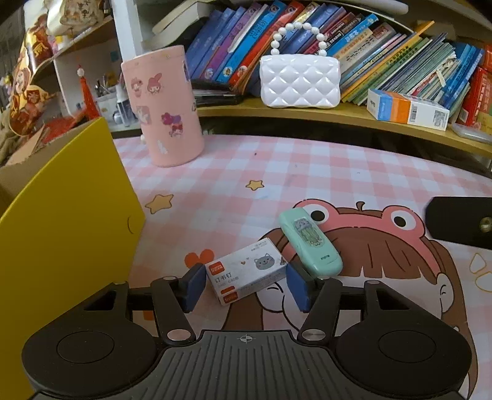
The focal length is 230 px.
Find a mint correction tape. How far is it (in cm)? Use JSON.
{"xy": [311, 246], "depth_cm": 16.1}
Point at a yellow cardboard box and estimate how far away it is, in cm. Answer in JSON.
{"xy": [68, 222], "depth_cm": 10.9}
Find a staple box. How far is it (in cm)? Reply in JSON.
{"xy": [247, 271], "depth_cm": 15.3}
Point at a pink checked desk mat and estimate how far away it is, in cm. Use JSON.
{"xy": [307, 172], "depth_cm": 26.4}
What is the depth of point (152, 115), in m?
0.256
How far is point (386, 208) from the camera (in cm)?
20.6
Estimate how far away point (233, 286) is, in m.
0.146
